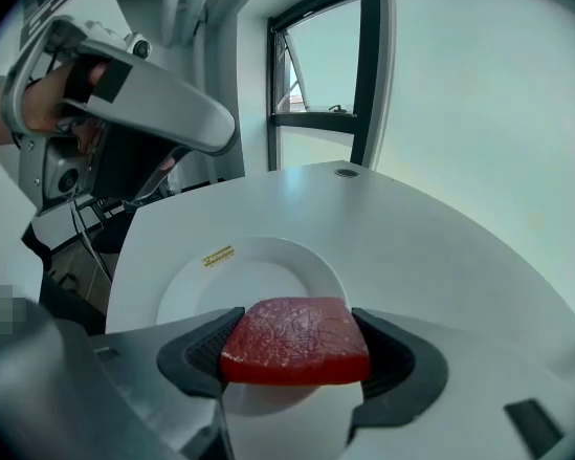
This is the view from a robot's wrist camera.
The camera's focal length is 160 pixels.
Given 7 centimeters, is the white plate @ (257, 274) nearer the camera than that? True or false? False
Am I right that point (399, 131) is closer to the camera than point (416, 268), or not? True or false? False
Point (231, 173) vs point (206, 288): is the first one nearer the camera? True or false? False
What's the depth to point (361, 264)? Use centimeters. 16.1
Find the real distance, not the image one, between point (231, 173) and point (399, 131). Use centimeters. 177.6
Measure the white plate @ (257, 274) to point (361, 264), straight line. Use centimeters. 11.2
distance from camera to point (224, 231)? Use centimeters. 20.8
